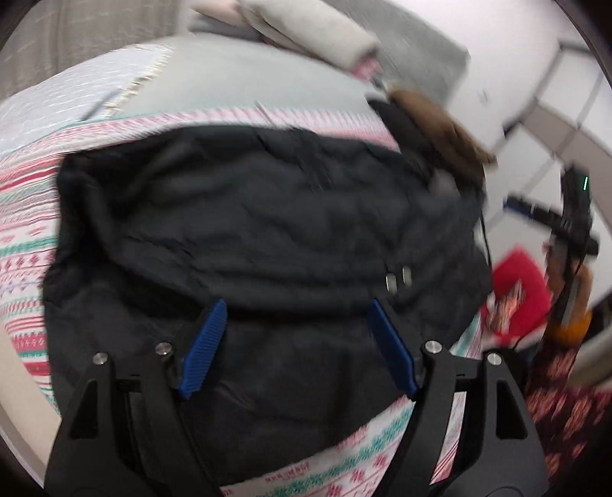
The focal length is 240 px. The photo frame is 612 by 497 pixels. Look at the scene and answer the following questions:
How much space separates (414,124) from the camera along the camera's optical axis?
615 mm

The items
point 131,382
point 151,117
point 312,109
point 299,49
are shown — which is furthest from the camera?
point 299,49

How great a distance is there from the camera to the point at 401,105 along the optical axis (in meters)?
0.694

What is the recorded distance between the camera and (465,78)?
1.140m

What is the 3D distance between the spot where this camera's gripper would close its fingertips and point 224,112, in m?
0.462

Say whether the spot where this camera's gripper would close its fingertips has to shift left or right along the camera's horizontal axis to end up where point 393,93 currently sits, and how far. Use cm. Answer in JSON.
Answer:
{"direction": "right", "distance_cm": 36.9}

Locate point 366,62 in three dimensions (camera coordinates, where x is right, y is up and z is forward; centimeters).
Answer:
(41.0, 113.7, 109.7)

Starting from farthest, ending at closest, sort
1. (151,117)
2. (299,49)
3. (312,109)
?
(299,49), (312,109), (151,117)

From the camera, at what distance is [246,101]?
1.594 ft

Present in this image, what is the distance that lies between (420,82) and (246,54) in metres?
1.276

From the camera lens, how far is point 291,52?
1.022 m

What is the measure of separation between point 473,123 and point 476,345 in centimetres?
202.7

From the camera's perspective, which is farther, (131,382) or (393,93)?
(393,93)

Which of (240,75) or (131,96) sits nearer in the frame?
(131,96)

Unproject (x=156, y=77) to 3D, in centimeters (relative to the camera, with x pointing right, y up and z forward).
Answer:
(-43.9, 51.3, 47.7)

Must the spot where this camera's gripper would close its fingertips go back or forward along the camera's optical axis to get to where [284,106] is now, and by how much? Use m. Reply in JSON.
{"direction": "forward", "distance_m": 0.387}

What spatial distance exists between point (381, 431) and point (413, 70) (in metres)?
1.940

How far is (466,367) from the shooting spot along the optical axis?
6.2 cm

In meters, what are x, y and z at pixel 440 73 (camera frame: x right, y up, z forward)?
(1.049, 1.290, 1.170)

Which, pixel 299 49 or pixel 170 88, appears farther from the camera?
pixel 299 49

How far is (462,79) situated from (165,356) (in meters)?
2.164

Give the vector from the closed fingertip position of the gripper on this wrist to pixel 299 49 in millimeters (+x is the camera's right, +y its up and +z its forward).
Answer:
(-6, 1152, 864)

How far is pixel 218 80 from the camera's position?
537 millimetres

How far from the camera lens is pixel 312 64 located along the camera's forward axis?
943mm

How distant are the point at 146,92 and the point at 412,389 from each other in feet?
2.346

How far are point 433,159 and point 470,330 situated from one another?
48.7 cm

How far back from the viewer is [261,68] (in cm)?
68.7
